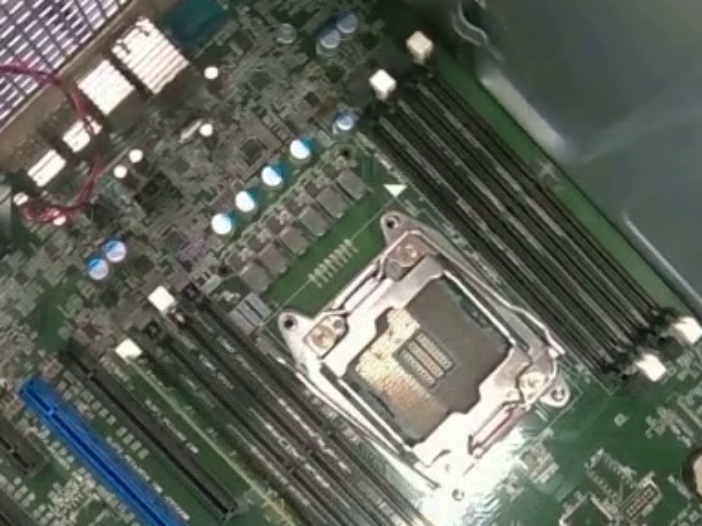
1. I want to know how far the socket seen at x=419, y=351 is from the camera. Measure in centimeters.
approximately 28.4 centimeters
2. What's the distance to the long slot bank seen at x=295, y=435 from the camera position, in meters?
approximately 0.271 meters
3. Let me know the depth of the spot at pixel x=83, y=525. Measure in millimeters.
approximately 263 millimeters
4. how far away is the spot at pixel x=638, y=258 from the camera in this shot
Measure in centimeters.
approximately 29.9 centimeters
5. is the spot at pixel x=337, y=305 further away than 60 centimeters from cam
no
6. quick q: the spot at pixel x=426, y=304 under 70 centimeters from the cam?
yes
